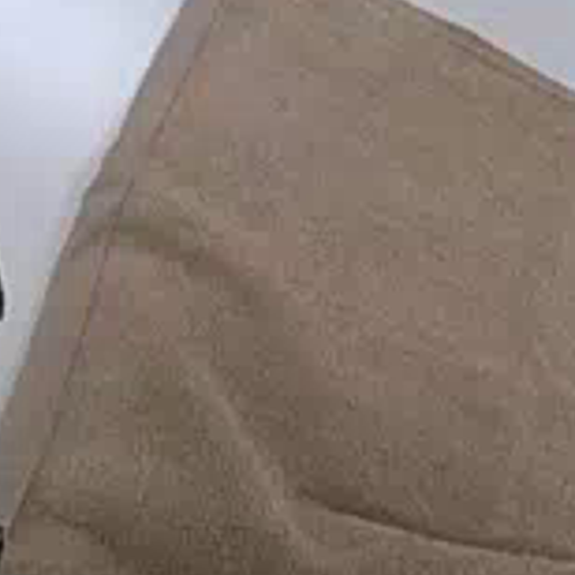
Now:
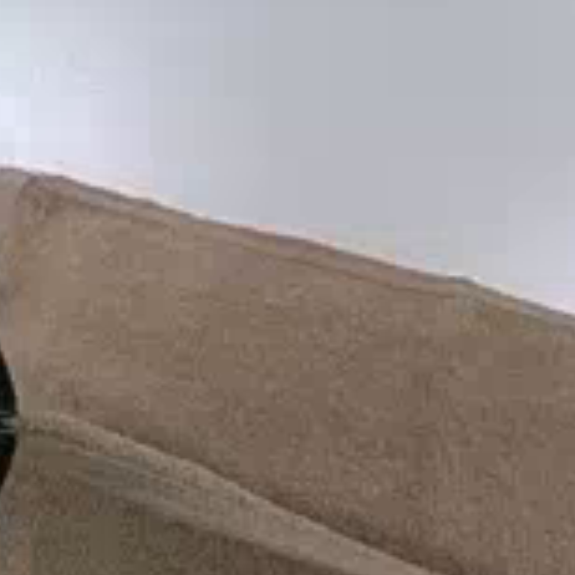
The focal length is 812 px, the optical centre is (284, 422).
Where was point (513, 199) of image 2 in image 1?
out of view
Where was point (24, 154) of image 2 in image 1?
out of view
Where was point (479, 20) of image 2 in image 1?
out of view
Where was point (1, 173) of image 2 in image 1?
out of view
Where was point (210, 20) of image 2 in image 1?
out of view
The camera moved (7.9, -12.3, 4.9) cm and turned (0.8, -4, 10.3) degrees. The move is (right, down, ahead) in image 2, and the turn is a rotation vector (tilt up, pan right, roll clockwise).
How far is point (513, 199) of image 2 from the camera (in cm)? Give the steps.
Same point in image 1: out of view, so can't triangulate
Depth ≈ 37.5 cm
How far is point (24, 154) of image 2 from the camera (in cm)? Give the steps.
Same point in image 1: out of view, so can't triangulate
Depth ≈ 33.4 cm
